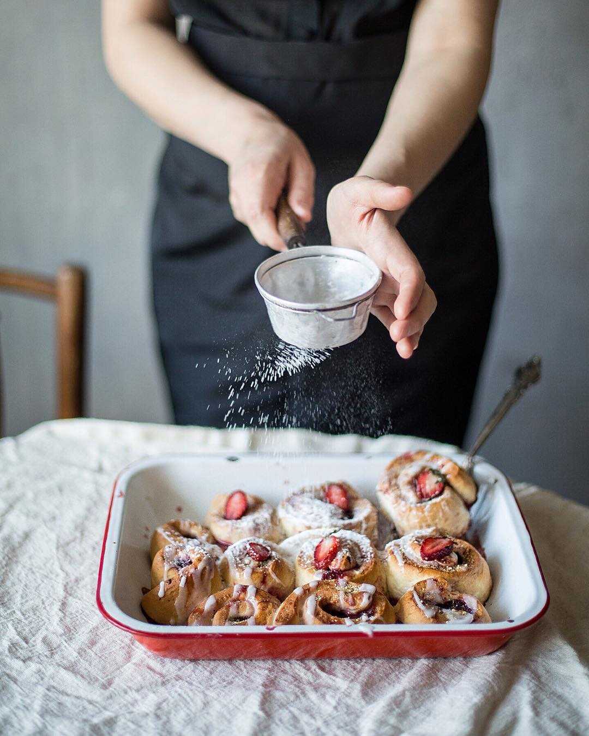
the depth at the cinnamon roll seen at (336, 603)?
a: 83 centimeters b: 174 centimeters
a
the depth at the spot at (484, 244)?
a: 125 centimeters b: 67 centimeters
a
the depth at the silver spoon seen at (508, 402)?
a: 98 centimeters b: 256 centimeters c: 158 centimeters
a
the depth at the metal sieve seen at (318, 293)?
a: 86 centimeters b: 285 centimeters c: 128 centimeters d: 191 centimeters
a
the depth at the spot at (55, 476)?
a: 15 centimeters b: 103 centimeters c: 29 centimeters d: 54 centimeters
b
the depth at the spot at (220, 525)?
a: 93 centimeters b: 49 centimeters c: 25 centimeters d: 13 centimeters
a
Find the distance between the spot at (180, 163) and the camera.
a: 125 centimeters b: 69 centimeters
a
